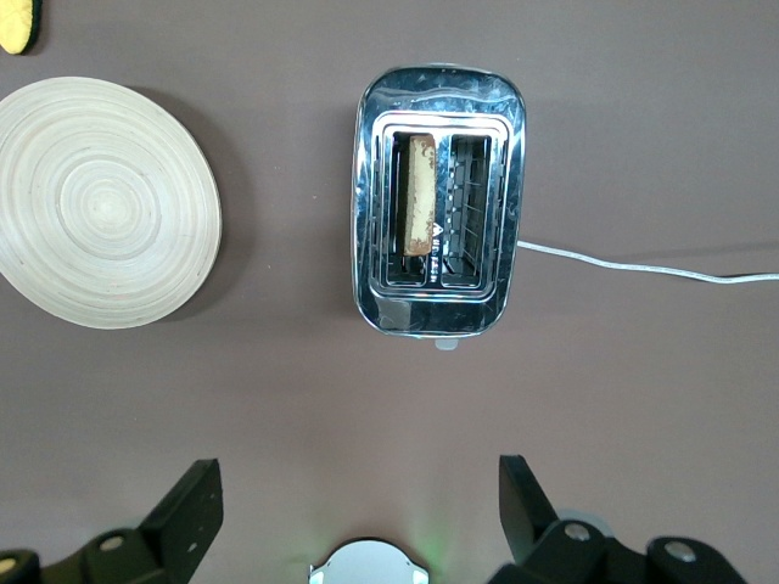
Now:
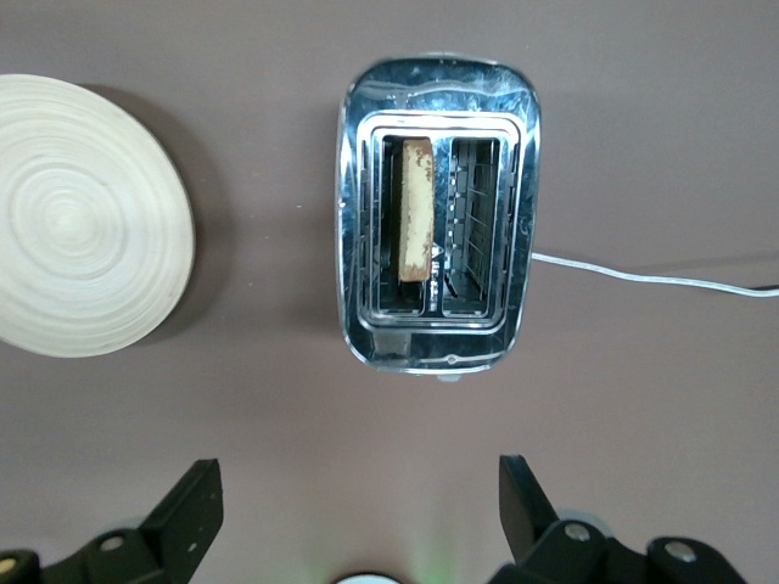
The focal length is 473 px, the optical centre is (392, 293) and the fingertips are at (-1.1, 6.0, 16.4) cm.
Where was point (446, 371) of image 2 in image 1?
[443, 335]
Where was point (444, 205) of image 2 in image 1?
[444, 192]
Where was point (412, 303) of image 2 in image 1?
[415, 277]
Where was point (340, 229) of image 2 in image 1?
[355, 211]
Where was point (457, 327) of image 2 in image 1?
[454, 297]
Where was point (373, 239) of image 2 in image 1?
[383, 219]
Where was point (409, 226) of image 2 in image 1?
[415, 206]
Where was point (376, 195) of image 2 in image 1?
[387, 181]
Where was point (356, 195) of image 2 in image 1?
[369, 181]
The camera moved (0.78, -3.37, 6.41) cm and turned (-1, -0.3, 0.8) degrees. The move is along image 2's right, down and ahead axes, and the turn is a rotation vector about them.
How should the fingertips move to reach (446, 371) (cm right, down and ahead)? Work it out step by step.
In image 1: (443, 335)
Lens distortion: small
With the camera's turn undone = (443, 335) rotated by (1, 0.3, -0.8) degrees = (446, 326)
Shift in y = 326 − 371 = -45 px
Pixels from centre = 326 − 293 = 33 px
Depth = (focal length × move down − pixels from centre × move ahead) ÷ shift = (473 × (-3.37) − 33 × 6.41) ÷ (-45) = (-1594.01 − 211.53) ÷ (-45) = -1805.54 ÷ (-45) = 40.1 cm
Right of the camera = (x − centre x) × depth ÷ focal length = (446 − 392) × 40.1 ÷ 473 = 4.6 cm
Down from the camera = (y − centre y) × depth ÷ focal length = (371 − 293) × 40.1 ÷ 473 = 6.6 cm
From the fingertips = (right, down, depth) − fingertips = (4.6, 6.6, 40.1) − (-1.1, 6.0, 16.4) = (5.7, 0.6, 23.7) cm
Would closing now pinch that exact spot? no
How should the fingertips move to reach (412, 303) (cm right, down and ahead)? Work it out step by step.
In image 1: (415, 277)
Lens distortion: small
With the camera's turn undone = (415, 277) rotated by (1, 0.3, -0.8) degrees = (417, 268)
Shift in y = 268 − 303 = -35 px
Pixels from centre = 268 − 293 = -25 px
Depth = (focal length × move down − pixels from centre × move ahead) ÷ shift = (473 × (-3.37) − (-25) × 6.41) ÷ (-35) = (-1594.01 − (-160.25)) ÷ (-35) = -1433.76 ÷ (-35) = 41.0 cm
Right of the camera = (x − centre x) × depth ÷ focal length = (412 − 392) × 41.0 ÷ 473 = 1.7 cm
Down from the camera = (y − centre y) × depth ÷ focal length = (303 − 293) × 41.0 ÷ 473 = 0.9 cm
From the fingertips = (right, down, depth) − fingertips = (1.7, 0.9, 41.0) − (-1.1, 6.0, 16.4) = (2.8, -5.1, 24.6) cm
Would closing now pinch that exact spot? no
